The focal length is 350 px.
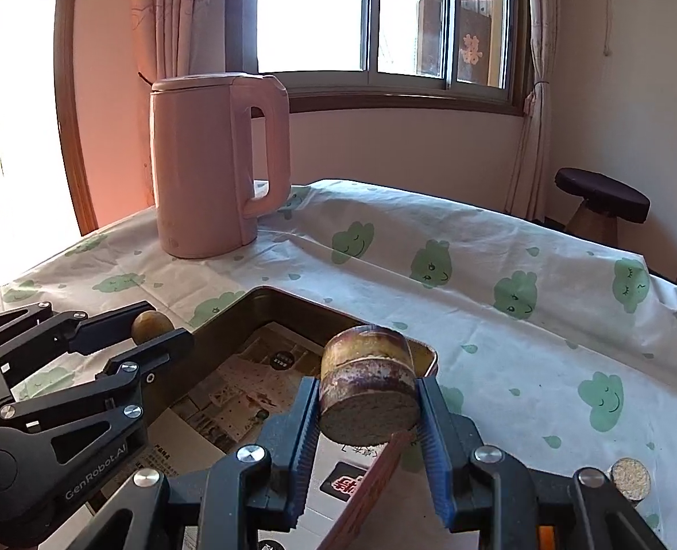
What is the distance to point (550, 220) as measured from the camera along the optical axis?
208.3 cm

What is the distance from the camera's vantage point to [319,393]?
0.105 metres

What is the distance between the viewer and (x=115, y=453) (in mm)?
93

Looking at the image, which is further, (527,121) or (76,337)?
(527,121)

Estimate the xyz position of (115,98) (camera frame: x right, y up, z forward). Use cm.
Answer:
(-64.6, 51.0, 76.6)

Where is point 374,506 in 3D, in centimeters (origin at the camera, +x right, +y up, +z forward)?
(1.7, -12.5, 16.1)

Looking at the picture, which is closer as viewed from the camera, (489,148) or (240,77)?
(240,77)

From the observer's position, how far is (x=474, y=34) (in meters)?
1.539

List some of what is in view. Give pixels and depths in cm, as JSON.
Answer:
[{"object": "tin", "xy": [224, 328], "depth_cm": 24.8}, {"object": "sugarcane chunk", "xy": [367, 394], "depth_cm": 9.4}]

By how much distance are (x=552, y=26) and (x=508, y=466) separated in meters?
2.396

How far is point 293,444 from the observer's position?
0.078m

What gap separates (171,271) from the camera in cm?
37.5

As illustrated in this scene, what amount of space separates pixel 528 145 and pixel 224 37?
6.019 feet

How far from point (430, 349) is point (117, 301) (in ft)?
1.029

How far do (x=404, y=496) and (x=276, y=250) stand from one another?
30.3 centimetres

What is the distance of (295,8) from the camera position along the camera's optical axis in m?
1.019

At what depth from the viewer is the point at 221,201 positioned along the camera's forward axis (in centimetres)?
38.8

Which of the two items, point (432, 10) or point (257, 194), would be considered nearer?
point (257, 194)
